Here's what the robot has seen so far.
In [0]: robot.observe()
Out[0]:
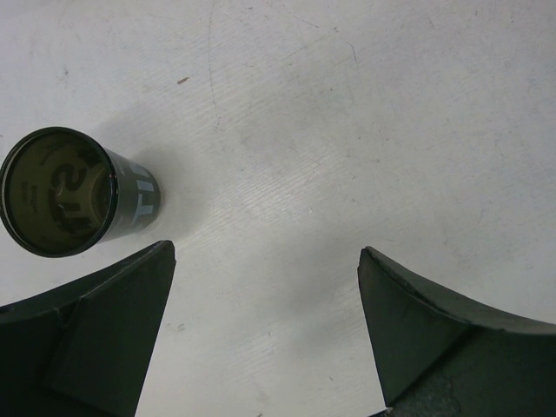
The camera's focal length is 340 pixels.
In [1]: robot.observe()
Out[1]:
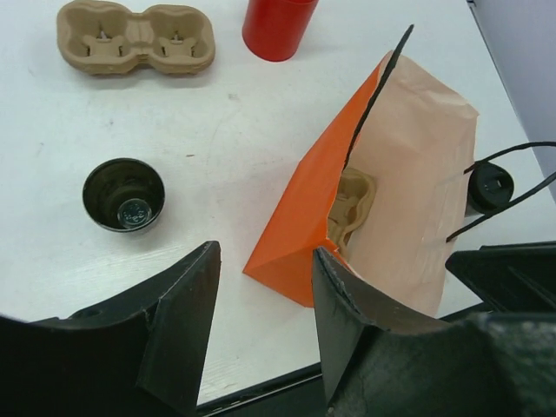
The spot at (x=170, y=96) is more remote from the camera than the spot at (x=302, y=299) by 9 centimetres.
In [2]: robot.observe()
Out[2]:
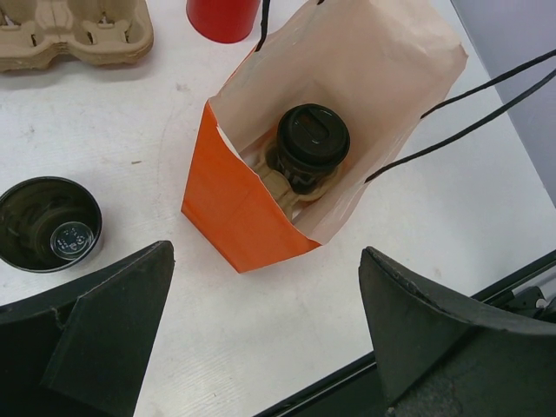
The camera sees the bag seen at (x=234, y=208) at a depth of 27 centimetres.
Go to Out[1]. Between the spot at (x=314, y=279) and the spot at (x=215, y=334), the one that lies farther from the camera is the spot at (x=215, y=334).
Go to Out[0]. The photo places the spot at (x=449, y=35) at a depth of 28 centimetres.
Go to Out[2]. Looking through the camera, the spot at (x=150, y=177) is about 44 centimetres away.
